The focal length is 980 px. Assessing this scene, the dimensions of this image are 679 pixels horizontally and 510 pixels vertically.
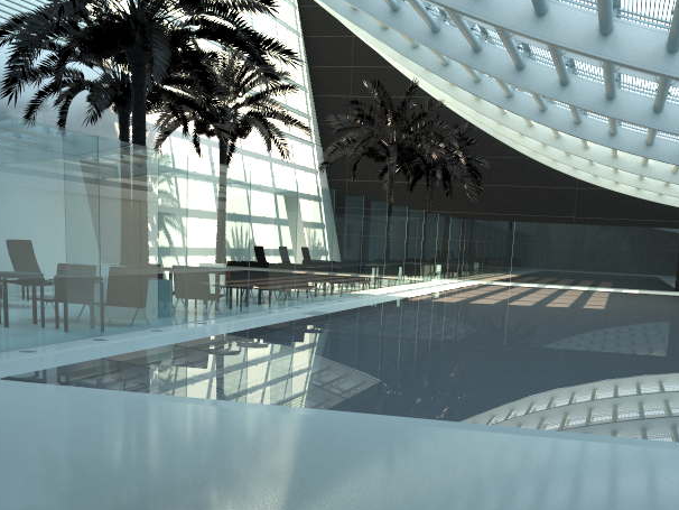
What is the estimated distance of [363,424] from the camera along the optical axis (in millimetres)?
7937

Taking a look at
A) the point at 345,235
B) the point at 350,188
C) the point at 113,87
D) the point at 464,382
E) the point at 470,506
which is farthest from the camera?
the point at 350,188

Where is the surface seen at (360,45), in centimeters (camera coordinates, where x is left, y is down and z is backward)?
(-96, -917, -4765)

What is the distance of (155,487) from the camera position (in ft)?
18.4

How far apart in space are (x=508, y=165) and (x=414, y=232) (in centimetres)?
1309

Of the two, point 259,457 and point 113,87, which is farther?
point 113,87

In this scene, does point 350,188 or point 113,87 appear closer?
point 113,87

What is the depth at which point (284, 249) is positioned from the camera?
21187 mm

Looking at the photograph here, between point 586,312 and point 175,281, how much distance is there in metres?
13.5

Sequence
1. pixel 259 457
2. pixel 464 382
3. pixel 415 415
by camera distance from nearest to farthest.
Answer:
pixel 259 457
pixel 415 415
pixel 464 382

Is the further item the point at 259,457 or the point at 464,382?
the point at 464,382

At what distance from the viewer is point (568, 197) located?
4505 centimetres

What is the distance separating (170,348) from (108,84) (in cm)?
1068

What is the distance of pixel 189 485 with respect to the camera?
5.66 m

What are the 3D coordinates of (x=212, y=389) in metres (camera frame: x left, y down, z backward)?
(1.27, 1.32, -9.73)

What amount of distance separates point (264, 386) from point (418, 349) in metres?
4.83

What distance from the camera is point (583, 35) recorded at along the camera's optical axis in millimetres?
14812

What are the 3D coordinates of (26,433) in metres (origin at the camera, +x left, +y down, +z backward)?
(2.26, 1.26, -6.98)

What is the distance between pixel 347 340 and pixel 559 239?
30074mm

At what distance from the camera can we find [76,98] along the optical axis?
2672 centimetres

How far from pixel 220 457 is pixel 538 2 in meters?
9.74

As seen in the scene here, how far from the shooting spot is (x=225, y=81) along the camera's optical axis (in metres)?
28.7

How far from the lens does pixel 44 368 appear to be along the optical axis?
10.7m
